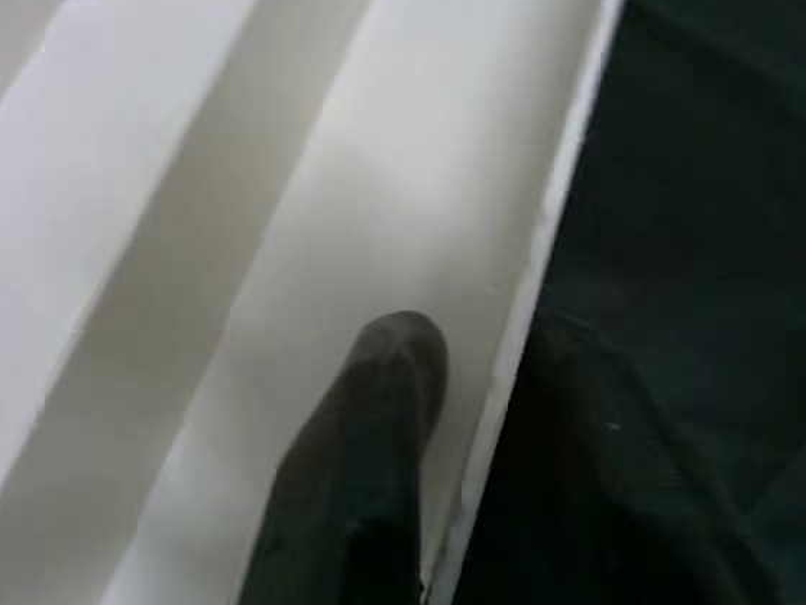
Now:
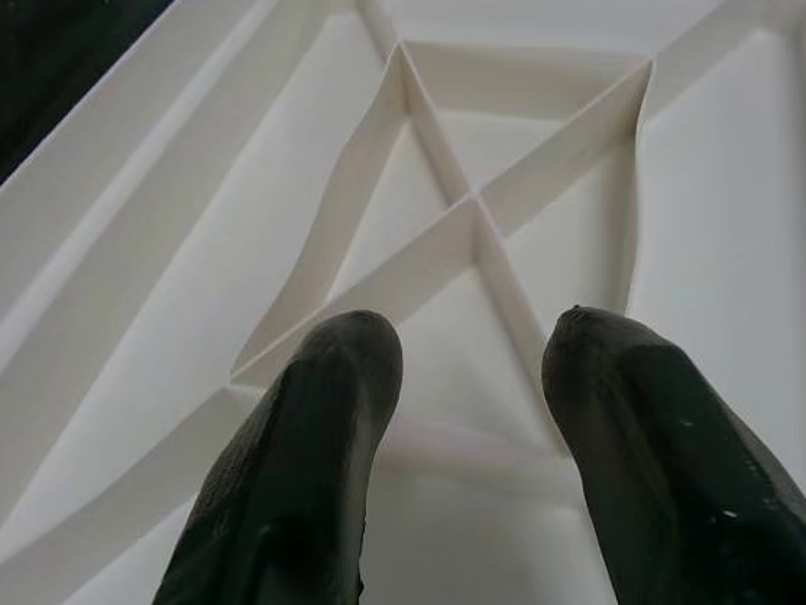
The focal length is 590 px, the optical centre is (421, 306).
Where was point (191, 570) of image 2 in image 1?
on the gripper
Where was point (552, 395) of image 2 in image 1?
on the gripper
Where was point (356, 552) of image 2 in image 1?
on the gripper
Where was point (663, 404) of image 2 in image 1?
on the gripper
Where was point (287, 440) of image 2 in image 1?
on the gripper
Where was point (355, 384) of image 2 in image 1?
on the gripper
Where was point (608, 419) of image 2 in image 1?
on the gripper
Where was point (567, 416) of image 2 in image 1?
on the gripper
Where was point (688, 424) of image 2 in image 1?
on the gripper
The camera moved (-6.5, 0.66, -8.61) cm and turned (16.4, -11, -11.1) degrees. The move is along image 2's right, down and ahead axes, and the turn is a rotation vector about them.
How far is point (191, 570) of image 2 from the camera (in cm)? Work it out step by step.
In image 1: it moves with the camera, so can't triangulate
Depth by eye ≈ 5.8 cm
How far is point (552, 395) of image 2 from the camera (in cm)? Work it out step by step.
In image 1: it moves with the camera, so can't triangulate
Depth by eye ≈ 9.9 cm
